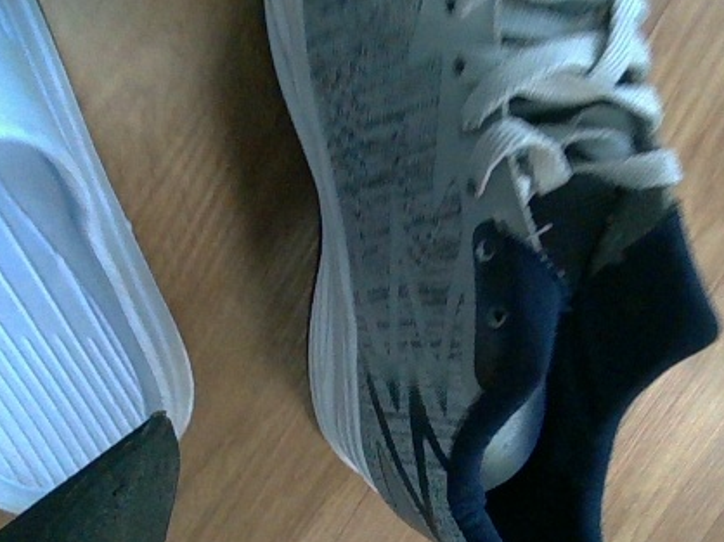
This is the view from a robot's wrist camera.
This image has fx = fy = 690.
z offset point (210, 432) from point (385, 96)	3 inches
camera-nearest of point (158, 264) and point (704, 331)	Point (704, 331)
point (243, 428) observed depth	10 inches
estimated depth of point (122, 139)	8 inches
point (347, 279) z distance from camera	8 inches
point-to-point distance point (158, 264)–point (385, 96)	4 inches
